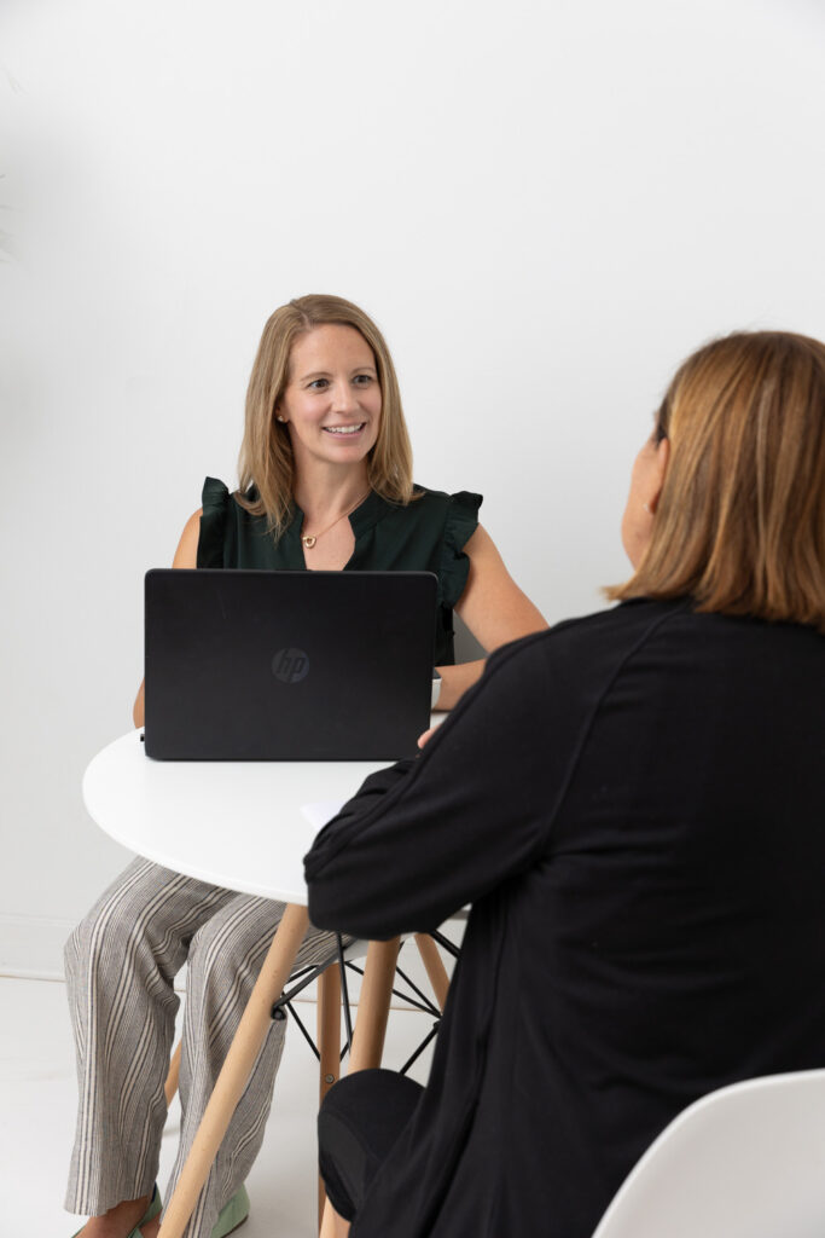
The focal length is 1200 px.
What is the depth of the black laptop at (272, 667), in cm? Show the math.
Opposite edges: (144, 665), (433, 668)
True span ≈ 37.3 cm
Apparent span = √((433 - 144)² + (668 - 665)²) = 289 px
Distance = focal length · true span / apparent span = 1200 · 37.3 / 289 = 154.9 cm
